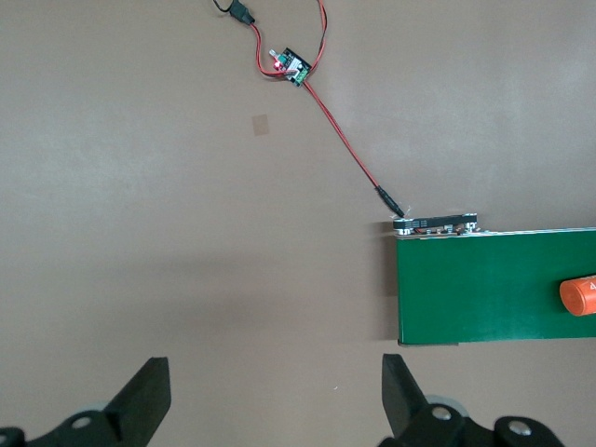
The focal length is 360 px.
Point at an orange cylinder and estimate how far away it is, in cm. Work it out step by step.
Pixel: (578, 292)
Opposite edges: (577, 278), (577, 316)
Apparent size = 316 − 278 = 38 px
Actual size ≈ 4.7 cm
Distance = focal length × actual size ÷ apparent size = 360 × 4.7 ÷ 38 = 44.5 cm
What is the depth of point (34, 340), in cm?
61.3
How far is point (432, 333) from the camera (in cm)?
49.9
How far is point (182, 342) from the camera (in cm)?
59.7
